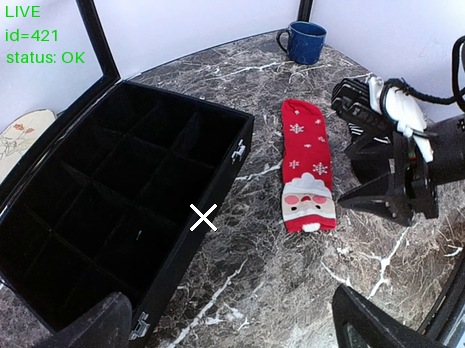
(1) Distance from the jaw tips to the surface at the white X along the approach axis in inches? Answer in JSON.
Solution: {"result_in": 6.6}
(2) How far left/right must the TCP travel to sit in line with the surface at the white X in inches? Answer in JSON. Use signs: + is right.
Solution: {"right_in": -1.1}
